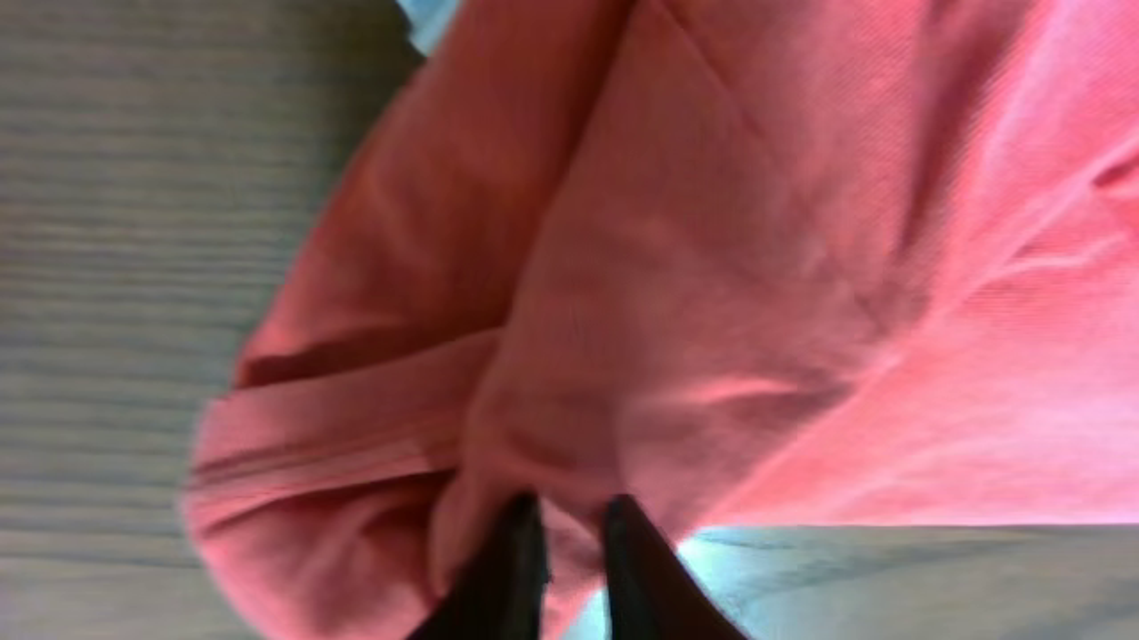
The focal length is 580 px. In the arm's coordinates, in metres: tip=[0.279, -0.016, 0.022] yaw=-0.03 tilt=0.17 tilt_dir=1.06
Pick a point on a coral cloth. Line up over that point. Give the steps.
Coral cloth: at (714, 267)
Going straight down, the gripper lands at: (566, 521)
Gap right in the image ≈ 0.024 m
Gap up in the image ≈ 0.041 m
Image right, in the arm's axes = (cos(yaw), sin(yaw)) = (cos(-0.03), sin(-0.03)) = (1.000, -0.030)
Image up, in the arm's axes = (-sin(yaw), cos(yaw)) = (0.030, 1.000)
Move = gap right · image right + gap up · image up = 0.024 · (1.000, -0.030) + 0.041 · (0.030, 1.000) = (0.025, 0.040) m
Goal = tip + move = (0.279, -0.016) + (0.025, 0.040) = (0.304, 0.024) m
Length of the move = √(0.025² + 0.040²) = 0.047 m
Lined up to begin with (within 0.02 m)? 0.047 ≥ 0.02, so no
